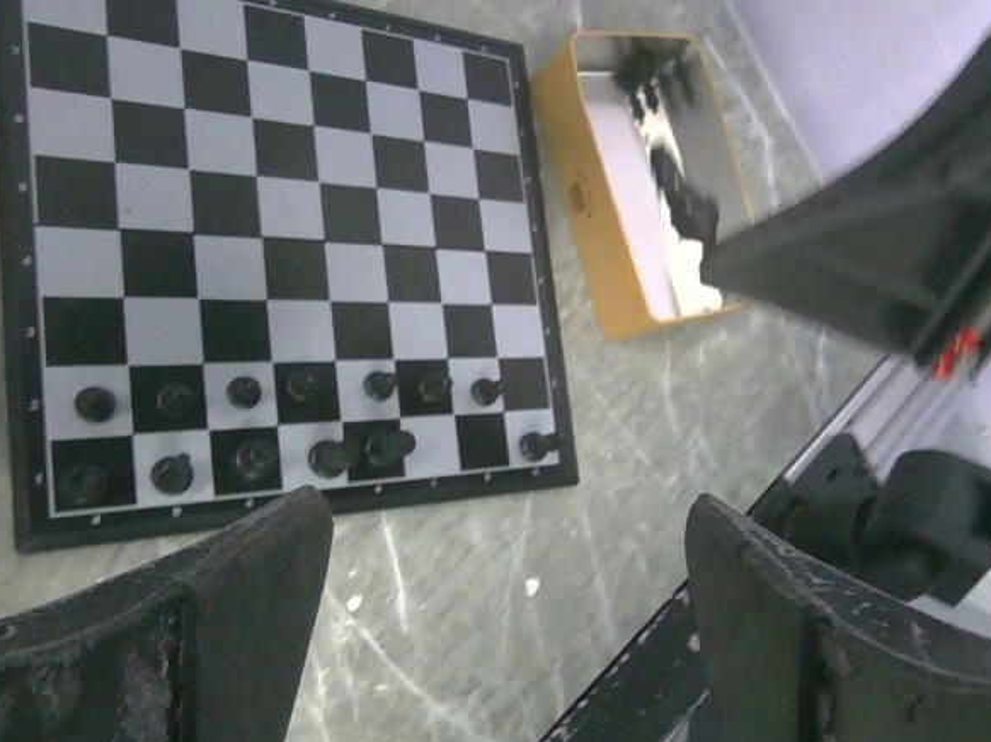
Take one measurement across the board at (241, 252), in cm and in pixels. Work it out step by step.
Physical span ~ 28.1 cm
Edge pixels: (2, 278), (544, 221)
Span in pixels = sqrt((544 - 2)**2 + (278 - 221)**2) = 545 px
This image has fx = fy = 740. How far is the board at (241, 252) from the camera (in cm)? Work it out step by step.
Depth = focal length * physical span / span in pixels = 740 * 28.1 / 545 = 38.2 cm
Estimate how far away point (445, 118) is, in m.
0.431
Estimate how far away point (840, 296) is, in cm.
26.3
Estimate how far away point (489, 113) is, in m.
0.448
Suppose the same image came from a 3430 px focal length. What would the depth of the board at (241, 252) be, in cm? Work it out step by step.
Depth = focal length * physical span / span in pixels = 3430 * 28.1 / 545 = 176.8 cm
